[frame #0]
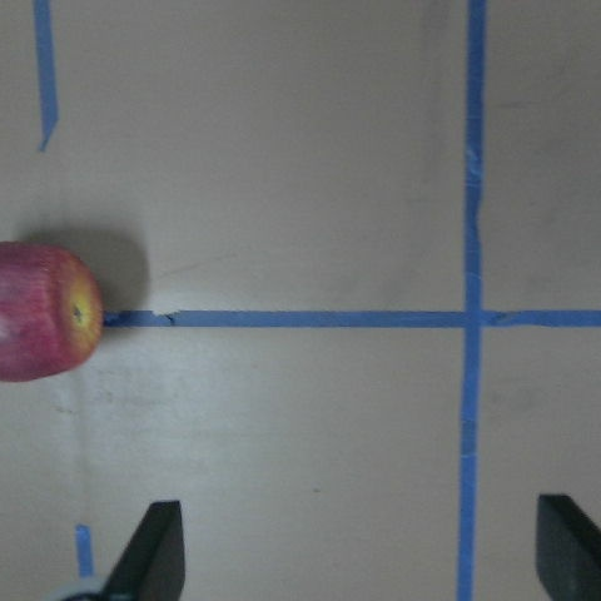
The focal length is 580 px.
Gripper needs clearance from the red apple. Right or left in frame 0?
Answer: right
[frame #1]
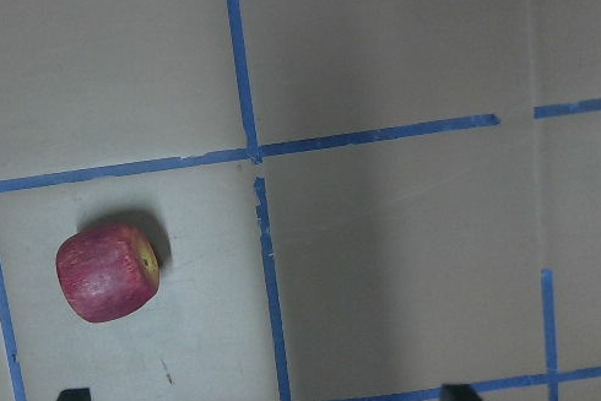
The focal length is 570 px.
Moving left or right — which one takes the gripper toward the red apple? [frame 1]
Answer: left
